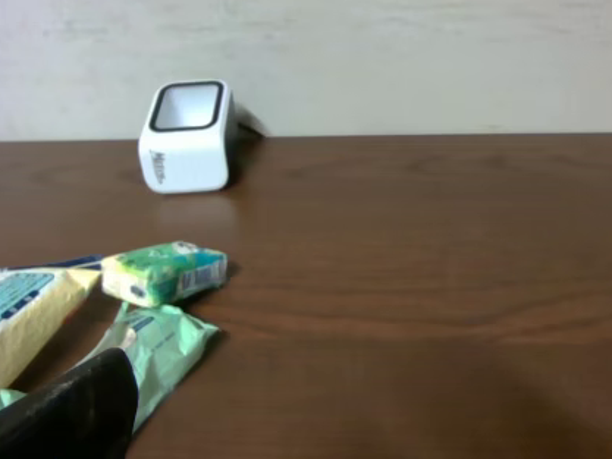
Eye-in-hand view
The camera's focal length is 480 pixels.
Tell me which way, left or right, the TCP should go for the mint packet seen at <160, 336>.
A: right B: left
B
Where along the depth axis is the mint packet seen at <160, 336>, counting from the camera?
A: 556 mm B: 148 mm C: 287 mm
C
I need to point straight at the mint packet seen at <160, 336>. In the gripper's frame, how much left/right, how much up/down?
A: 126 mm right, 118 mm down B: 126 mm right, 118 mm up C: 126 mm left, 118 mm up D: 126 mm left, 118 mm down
D
